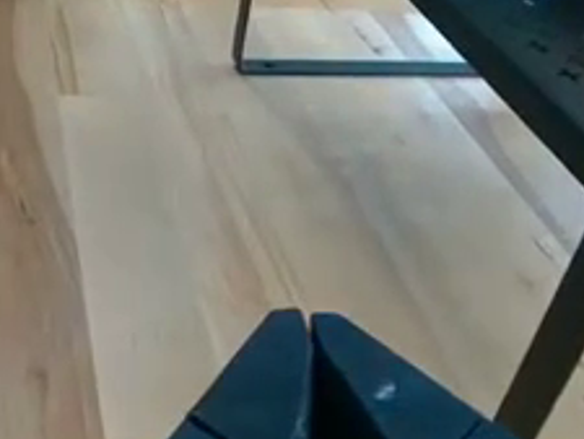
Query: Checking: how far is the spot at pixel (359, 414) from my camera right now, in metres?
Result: Looks like 0.079 metres.
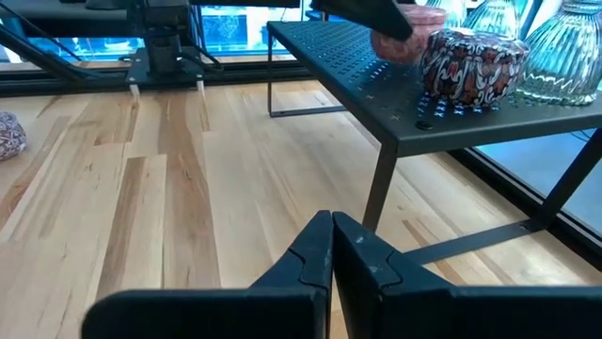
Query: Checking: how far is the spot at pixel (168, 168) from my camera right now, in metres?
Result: Looks like 0.356 metres.
